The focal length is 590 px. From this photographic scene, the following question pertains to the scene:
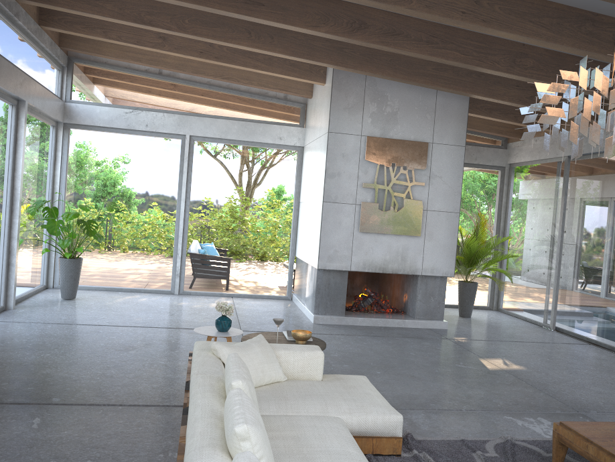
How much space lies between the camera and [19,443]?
3662 mm

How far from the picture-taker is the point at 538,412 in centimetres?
501

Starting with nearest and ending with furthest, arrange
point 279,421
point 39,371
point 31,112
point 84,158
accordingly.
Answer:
point 279,421 → point 39,371 → point 31,112 → point 84,158

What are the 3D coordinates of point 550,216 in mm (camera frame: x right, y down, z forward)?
(3934, -228, 9538)

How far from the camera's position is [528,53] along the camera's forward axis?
679 cm

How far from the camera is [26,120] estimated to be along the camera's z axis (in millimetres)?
7742

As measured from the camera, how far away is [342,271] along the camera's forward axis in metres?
8.50

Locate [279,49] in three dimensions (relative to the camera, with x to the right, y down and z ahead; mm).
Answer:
(-348, -2274, 7482)

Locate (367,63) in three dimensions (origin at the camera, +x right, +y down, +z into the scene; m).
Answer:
(0.78, -2.17, 7.68)

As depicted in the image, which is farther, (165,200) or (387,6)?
(165,200)

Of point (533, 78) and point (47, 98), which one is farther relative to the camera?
point (47, 98)

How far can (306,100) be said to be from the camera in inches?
407

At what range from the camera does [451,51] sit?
663 cm

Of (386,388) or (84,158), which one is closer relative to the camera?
(386,388)

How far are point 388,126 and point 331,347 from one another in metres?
3.30

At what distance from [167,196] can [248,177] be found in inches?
55.0

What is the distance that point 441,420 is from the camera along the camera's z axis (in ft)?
15.2

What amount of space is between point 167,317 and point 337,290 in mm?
2388

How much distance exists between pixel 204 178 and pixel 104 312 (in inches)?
120

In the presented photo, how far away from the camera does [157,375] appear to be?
5286 millimetres

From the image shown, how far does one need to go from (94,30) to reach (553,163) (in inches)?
284

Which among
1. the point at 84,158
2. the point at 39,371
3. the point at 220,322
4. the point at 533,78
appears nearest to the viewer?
the point at 220,322

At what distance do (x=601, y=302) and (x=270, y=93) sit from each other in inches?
243
